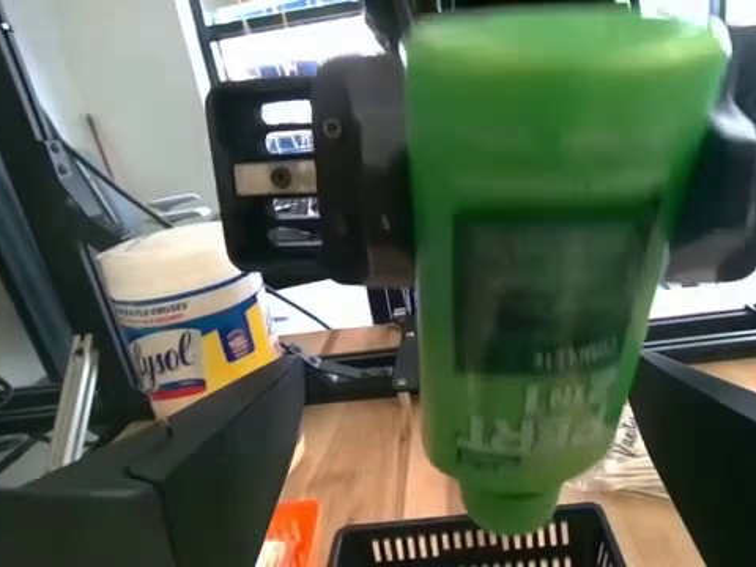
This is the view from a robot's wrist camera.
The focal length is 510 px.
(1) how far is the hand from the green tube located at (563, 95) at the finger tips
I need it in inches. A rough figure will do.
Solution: 3
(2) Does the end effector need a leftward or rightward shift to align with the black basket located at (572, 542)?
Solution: right
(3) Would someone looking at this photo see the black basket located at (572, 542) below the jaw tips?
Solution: yes
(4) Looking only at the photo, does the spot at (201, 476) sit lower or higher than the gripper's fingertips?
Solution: lower
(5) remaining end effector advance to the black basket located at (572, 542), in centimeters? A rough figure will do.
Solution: 12
